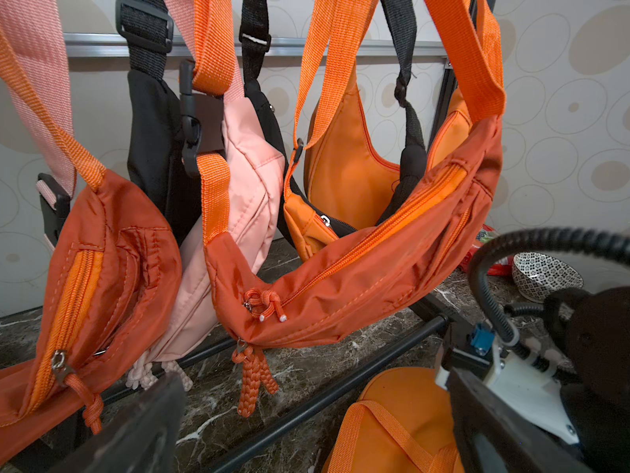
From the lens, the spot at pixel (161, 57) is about 17.8 cm away.
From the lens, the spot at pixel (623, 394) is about 13.0 cm away.
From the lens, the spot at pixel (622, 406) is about 13.2 cm away.
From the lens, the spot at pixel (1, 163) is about 44.4 cm away.
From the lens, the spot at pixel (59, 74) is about 17.0 cm away.
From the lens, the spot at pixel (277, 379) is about 41.2 cm away.
